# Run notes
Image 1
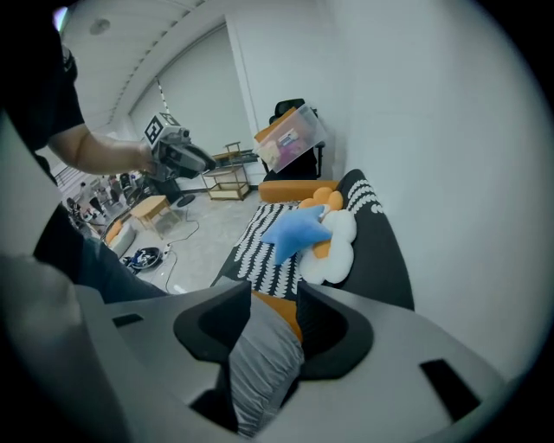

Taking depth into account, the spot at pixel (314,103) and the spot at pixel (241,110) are 0.92 m apart.
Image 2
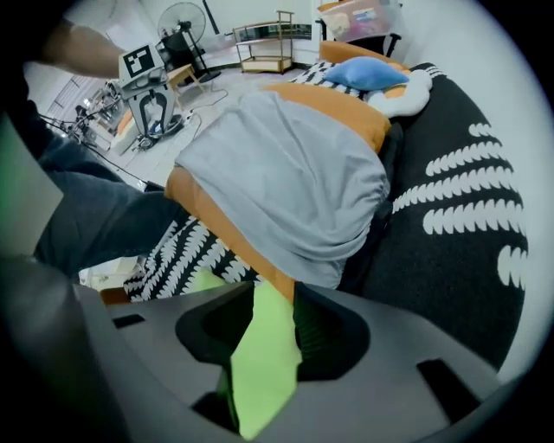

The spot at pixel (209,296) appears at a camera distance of 0.06 m.
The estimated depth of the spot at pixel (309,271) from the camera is 0.17 m.
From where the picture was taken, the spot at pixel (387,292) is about 0.16 m away.
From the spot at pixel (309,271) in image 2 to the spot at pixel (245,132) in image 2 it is 0.24 m.
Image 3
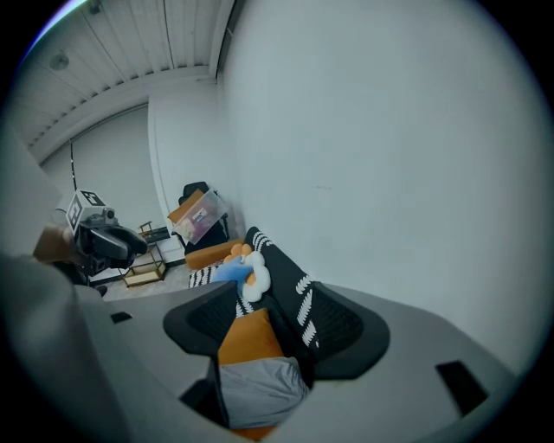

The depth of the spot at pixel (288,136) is 0.45 m.
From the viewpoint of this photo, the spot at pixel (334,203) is 0.34 m away.
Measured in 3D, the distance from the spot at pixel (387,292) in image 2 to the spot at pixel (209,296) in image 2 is 0.24 m.
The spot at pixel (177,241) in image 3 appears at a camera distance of 1.65 m.
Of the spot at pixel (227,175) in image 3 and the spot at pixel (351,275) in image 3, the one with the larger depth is the spot at pixel (227,175) in image 3.
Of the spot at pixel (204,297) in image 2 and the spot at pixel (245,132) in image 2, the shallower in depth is the spot at pixel (204,297) in image 2.
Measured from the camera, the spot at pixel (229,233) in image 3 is 1.85 m away.
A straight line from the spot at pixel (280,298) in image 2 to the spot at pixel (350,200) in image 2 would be 0.18 m long.
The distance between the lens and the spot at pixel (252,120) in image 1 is 1.35 m.
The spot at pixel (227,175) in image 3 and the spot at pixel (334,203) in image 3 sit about 1.68 m from each other.
